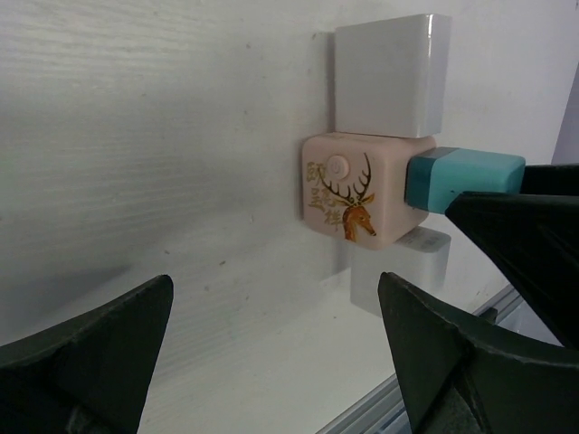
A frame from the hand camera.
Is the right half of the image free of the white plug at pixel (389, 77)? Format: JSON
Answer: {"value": "no"}
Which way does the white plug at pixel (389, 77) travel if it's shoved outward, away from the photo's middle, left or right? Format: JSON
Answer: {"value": "right"}
